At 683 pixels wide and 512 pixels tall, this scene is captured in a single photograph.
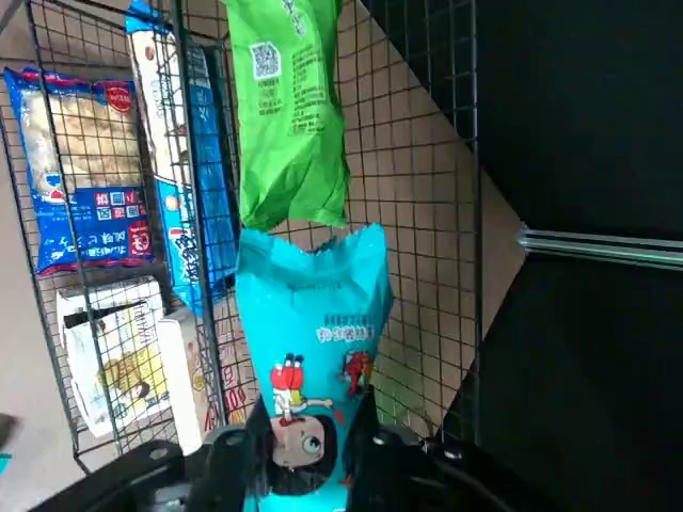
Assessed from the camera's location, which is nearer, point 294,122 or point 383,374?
point 294,122

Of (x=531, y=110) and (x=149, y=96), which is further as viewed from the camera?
(x=531, y=110)

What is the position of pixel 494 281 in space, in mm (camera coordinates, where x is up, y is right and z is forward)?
(-50, 326, 887)

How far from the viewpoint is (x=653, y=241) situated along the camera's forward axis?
724 millimetres

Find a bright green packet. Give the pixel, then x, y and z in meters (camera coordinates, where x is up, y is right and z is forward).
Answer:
[290, 107], at (0.065, -0.022, 0.177)

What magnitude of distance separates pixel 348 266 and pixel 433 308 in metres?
0.675

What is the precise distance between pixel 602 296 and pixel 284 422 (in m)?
0.815

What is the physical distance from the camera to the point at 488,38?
55.6 cm

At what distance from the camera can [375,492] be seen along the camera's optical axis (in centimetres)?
8.1

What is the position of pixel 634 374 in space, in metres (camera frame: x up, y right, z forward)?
(-0.189, 0.471, 0.662)

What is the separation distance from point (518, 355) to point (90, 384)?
72.6cm

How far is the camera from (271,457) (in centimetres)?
12.1

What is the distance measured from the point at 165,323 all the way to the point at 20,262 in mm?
225

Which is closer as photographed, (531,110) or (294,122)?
(294,122)

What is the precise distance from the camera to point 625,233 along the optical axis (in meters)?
0.754

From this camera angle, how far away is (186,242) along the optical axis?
0.332m

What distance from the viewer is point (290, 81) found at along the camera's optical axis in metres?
0.177

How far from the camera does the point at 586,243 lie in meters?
0.818
